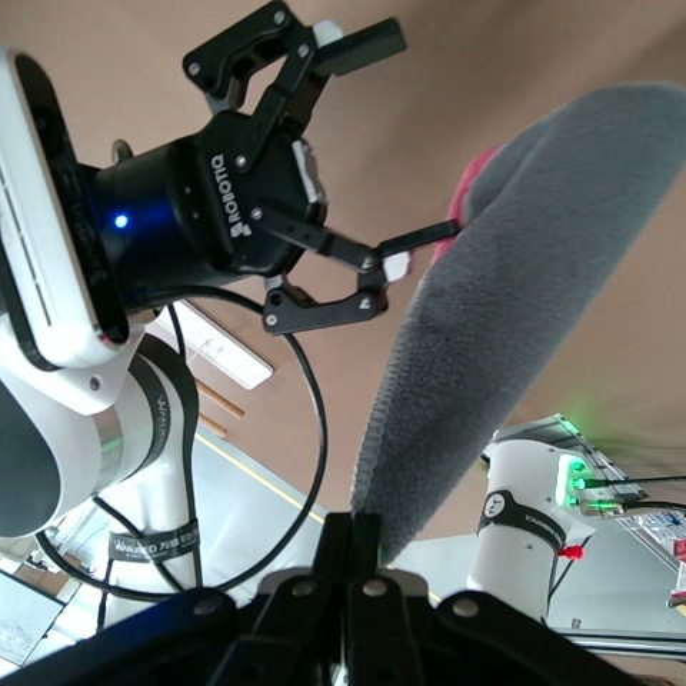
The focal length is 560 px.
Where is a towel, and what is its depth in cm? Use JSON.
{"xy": [518, 273], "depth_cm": 18.7}
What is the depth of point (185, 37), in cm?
57.4
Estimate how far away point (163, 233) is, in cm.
27.2
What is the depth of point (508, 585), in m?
0.732
